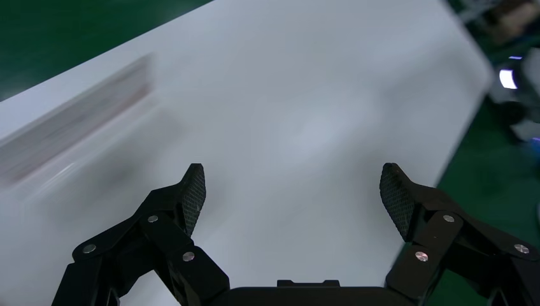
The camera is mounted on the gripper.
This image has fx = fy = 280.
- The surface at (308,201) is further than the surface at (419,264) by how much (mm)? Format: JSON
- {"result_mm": 391}
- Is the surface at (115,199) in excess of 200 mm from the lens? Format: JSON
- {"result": true}
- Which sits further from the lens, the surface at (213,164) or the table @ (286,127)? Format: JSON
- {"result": "table @ (286,127)"}
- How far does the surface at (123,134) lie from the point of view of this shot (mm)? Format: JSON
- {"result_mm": 360}
